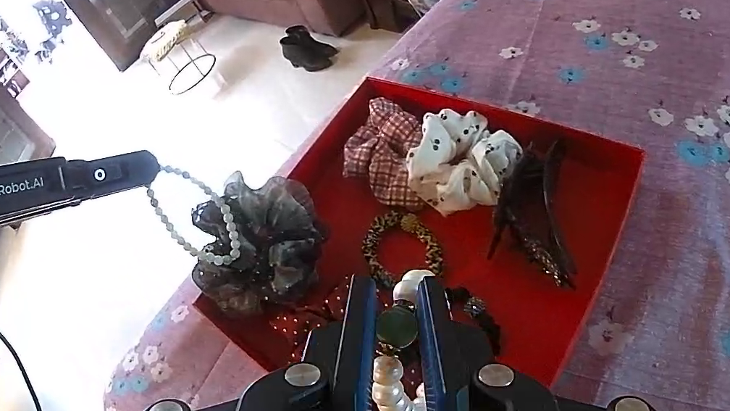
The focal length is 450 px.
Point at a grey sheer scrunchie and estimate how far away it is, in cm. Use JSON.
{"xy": [261, 245], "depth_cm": 28.1}
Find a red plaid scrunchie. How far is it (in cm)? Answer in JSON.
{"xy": [373, 151], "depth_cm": 32.8}
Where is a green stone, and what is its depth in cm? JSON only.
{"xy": [397, 328], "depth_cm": 12.0}
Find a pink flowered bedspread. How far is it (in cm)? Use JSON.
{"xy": [724, 78], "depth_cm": 30.5}
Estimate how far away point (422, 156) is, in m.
0.287
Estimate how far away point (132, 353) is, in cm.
32.4
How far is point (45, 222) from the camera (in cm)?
203.1
